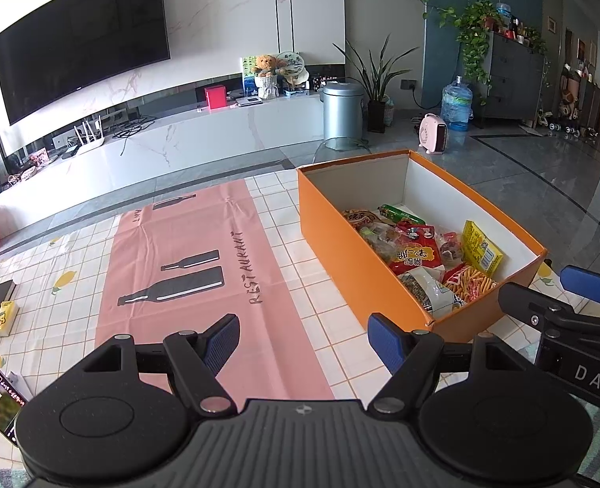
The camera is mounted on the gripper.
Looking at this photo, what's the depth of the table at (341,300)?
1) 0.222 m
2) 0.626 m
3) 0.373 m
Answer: 3
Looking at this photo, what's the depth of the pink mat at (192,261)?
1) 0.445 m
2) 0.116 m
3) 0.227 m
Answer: 1
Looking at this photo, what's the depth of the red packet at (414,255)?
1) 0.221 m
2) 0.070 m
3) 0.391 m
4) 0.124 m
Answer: 3
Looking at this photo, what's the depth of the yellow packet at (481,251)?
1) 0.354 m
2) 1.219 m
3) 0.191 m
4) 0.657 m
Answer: 1
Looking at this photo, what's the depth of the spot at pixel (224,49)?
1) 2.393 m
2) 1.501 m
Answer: 2
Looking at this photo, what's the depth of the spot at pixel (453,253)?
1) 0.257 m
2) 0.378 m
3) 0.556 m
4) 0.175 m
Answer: 2
